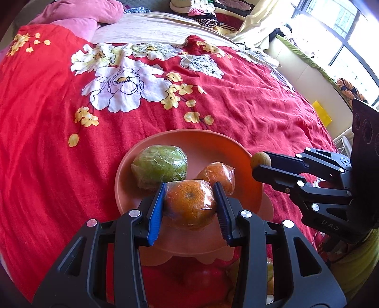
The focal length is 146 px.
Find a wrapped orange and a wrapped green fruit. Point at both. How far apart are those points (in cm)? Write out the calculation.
Wrapped orange: pixel (218, 177), depth ≈ 12.9 cm
Wrapped green fruit: pixel (160, 164), depth ≈ 12.5 cm
Offset across the image ≈ 5.4 cm
Depth offset = 12.9 - 12.5 = 0.4 cm
Total distance = √(offset across the image² + depth offset²) = √(5.4² + 0.4²) = 5.4 cm
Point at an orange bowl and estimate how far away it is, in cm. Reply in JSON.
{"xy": [254, 187], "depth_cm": 15.5}
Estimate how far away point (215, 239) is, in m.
0.121
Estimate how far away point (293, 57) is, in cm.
110.9
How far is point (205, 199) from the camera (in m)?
0.097
